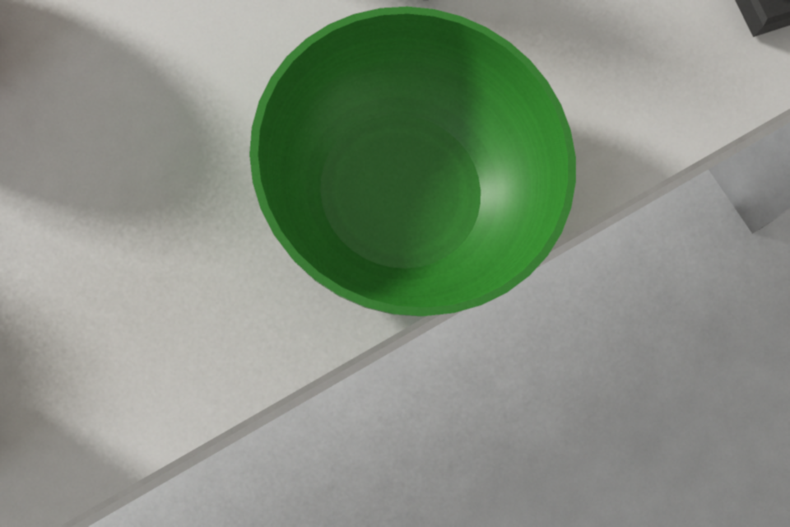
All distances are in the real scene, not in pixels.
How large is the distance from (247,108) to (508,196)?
0.108 m

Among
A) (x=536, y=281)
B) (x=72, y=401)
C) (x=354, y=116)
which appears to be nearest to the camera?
(x=72, y=401)

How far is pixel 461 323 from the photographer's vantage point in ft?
3.716

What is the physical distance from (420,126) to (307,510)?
0.674 m

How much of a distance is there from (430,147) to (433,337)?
2.230ft

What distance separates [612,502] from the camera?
1.103m

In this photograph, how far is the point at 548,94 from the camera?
427 mm

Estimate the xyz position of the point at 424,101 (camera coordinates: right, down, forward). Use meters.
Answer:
(0.011, -0.064, 0.456)

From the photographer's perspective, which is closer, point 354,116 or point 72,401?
point 72,401

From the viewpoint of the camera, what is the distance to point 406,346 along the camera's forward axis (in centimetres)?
111.9

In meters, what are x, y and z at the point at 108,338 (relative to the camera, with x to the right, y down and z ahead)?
(-0.104, 0.027, 0.422)

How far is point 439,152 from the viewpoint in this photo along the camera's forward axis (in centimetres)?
45.6

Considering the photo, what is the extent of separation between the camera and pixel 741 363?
3.805 feet

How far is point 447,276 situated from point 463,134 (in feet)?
0.197

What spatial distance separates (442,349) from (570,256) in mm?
165

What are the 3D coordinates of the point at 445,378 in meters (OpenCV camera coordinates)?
(0.049, 0.110, 1.115)

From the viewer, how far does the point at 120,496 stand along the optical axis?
409 millimetres

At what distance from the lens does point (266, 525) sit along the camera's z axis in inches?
41.52

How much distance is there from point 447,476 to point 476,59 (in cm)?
70.5

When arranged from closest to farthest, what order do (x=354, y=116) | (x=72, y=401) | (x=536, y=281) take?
1. (x=72, y=401)
2. (x=354, y=116)
3. (x=536, y=281)

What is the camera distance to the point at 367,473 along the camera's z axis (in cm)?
108.0
